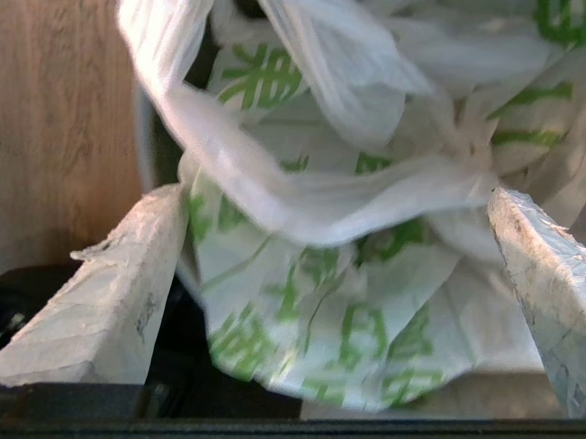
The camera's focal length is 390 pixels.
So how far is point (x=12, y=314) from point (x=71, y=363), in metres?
~0.390 metres
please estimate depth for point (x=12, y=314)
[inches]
~14.9 inches
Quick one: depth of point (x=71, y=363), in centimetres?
~6.8 centimetres
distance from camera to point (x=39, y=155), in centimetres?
~51.7 centimetres
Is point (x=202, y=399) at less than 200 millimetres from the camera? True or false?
false
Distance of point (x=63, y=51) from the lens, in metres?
~0.440 metres
